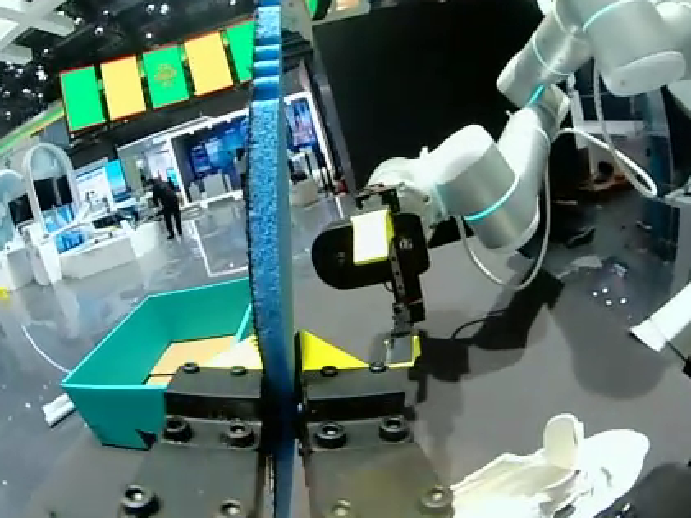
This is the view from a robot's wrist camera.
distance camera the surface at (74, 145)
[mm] The camera is 5394 mm from the surface at (74, 145).
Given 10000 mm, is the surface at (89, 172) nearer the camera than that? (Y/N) Y
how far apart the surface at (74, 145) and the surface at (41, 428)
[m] About 6.635 m apart.
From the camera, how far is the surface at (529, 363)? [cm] Its depth is about 47.5 cm.
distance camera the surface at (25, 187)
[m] I'd estimate 4.062 m.
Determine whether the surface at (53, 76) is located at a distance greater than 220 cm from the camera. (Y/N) Y
